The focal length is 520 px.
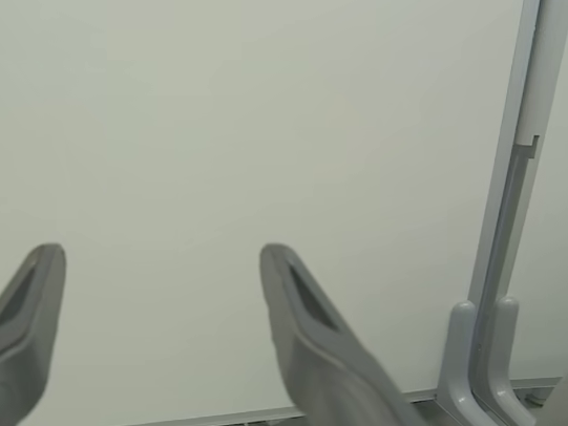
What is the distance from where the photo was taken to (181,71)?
62.7cm

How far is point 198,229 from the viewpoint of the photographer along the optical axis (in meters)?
0.69

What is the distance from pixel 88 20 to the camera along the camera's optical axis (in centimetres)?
57.2

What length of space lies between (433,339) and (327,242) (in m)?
0.27

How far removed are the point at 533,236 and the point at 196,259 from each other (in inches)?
21.41

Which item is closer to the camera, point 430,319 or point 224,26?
point 224,26

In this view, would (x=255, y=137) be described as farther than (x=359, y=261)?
No

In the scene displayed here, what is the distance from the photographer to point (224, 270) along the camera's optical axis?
0.73 metres

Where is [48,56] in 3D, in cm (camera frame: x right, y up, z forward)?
(-27.3, 18.7, 56.7)

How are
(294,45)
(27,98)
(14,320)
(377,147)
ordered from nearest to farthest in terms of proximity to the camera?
1. (14,320)
2. (27,98)
3. (294,45)
4. (377,147)

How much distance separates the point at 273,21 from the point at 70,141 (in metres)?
0.29

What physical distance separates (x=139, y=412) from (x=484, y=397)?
59.0 cm

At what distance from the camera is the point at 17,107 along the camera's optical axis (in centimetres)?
56.9

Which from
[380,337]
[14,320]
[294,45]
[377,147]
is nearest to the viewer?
[14,320]

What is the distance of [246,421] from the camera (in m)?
0.82

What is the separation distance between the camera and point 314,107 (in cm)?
70.2

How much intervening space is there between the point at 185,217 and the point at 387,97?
318 millimetres

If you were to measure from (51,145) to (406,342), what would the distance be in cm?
62.9

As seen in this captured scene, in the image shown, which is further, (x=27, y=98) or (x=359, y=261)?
(x=359, y=261)

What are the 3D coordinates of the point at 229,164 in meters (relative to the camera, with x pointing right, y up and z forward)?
(-0.072, 0.065, 0.683)

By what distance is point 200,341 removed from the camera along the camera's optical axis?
747mm

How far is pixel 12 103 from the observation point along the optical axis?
1.856 ft

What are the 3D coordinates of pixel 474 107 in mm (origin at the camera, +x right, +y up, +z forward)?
(262, 148, 787)
